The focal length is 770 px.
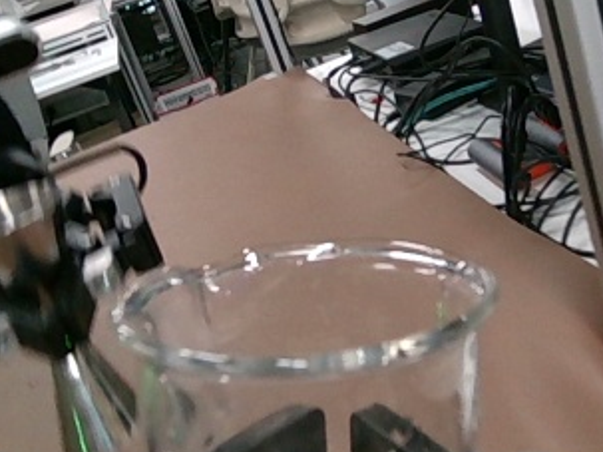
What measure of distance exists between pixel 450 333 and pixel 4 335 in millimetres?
335

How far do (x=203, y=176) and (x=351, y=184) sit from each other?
28.9 centimetres

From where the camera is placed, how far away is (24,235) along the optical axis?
380mm

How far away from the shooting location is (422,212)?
795 mm

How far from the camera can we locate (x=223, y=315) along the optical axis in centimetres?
13.3

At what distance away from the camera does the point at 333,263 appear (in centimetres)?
14.2

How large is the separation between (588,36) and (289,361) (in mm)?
311

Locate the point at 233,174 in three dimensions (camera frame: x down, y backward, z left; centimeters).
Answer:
(-7.4, -109.7, 9.2)

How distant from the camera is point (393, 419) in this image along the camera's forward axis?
0.10 m

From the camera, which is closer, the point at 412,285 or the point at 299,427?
the point at 299,427

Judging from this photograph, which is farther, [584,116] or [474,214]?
[474,214]

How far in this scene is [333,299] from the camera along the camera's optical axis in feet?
0.45

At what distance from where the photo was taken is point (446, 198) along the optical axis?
2.638 feet

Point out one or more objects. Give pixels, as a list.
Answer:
- beaker (303,385)

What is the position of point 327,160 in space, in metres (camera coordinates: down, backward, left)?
(-0.088, -1.020, -0.035)

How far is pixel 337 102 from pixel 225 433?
1150mm

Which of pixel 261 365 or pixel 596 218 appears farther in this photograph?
pixel 596 218

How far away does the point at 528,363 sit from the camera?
0.54m
